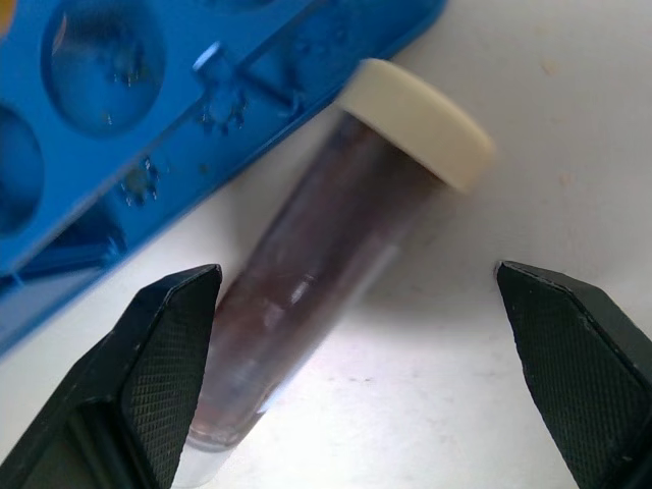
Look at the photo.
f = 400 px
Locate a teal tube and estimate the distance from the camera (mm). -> The camera can't see the teal tube from here.
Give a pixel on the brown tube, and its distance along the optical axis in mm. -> (294, 315), 92 millimeters
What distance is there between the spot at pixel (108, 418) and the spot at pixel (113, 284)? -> roughly 82 millimeters
